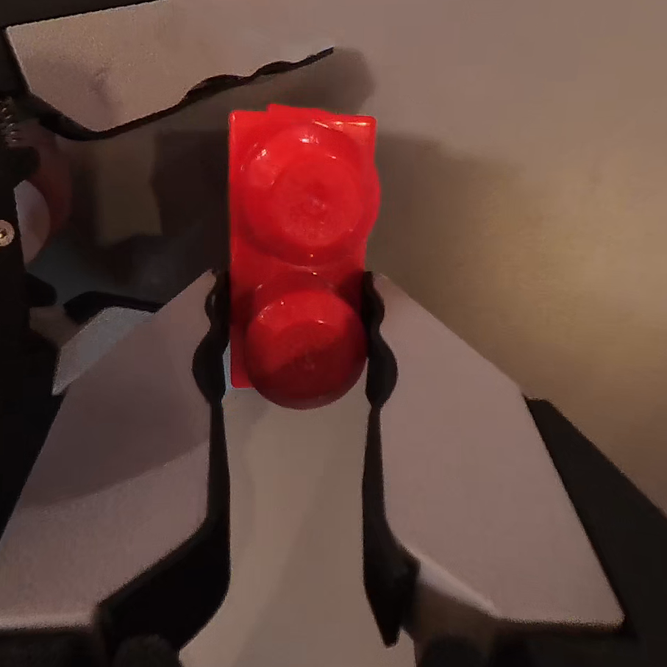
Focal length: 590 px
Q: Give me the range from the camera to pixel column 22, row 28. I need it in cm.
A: 12.1 centimeters.
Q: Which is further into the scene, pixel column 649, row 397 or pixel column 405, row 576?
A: Pixel column 649, row 397.
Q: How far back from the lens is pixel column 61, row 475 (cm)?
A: 7.7 centimeters.
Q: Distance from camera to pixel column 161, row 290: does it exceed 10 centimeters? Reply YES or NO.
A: YES.
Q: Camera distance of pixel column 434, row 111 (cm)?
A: 20.7 centimeters.
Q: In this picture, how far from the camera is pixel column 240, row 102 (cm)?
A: 20.6 centimeters.
